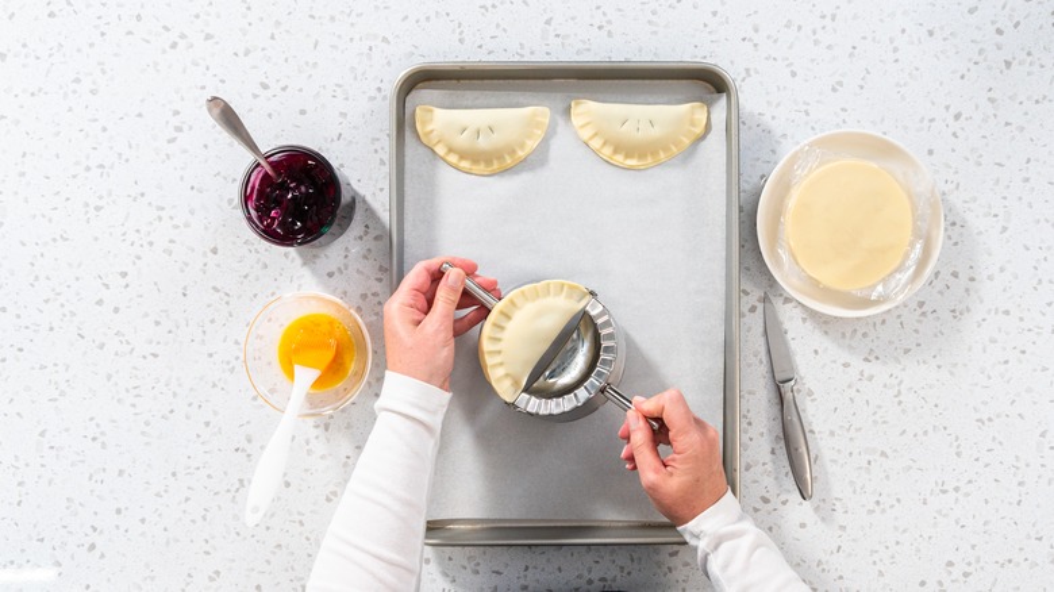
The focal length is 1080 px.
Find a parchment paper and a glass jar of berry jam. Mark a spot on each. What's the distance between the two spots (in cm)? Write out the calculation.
Parchment paper: pixel (592, 250), depth ~ 99.2 cm
Glass jar of berry jam: pixel (291, 196), depth ~ 97.7 cm
Gap in the image plane ~ 27.8 cm
Depth gap = 99.2 - 97.7 = 1.5 cm
Total distance = sqrt(gap in the image plane**2 + depth gap**2) = sqrt(27.8**2 + 1.5**2) = 27.8 cm
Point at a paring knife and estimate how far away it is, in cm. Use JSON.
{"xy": [789, 402], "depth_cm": 100.3}
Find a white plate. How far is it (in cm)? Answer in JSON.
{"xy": [783, 193], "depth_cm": 99.8}
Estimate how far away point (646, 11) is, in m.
1.02
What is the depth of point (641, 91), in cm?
99.9
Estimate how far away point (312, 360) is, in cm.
96.9
